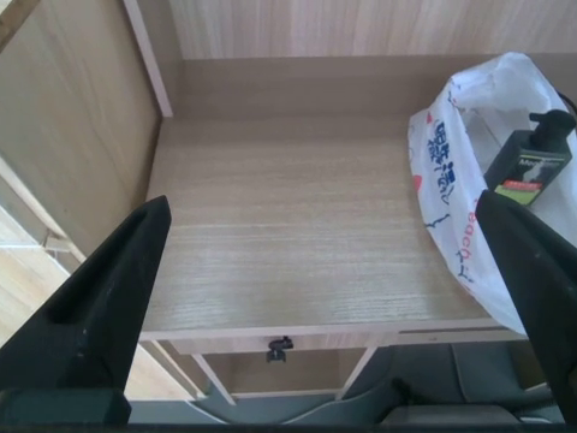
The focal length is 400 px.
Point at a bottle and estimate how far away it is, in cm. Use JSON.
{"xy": [529, 162], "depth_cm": 44.7}
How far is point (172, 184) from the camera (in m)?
0.528
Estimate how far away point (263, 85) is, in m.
0.641
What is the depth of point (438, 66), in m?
0.676
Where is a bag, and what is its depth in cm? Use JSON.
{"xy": [459, 131], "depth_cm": 45.3}
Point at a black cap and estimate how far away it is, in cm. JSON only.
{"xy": [555, 125], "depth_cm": 41.3}
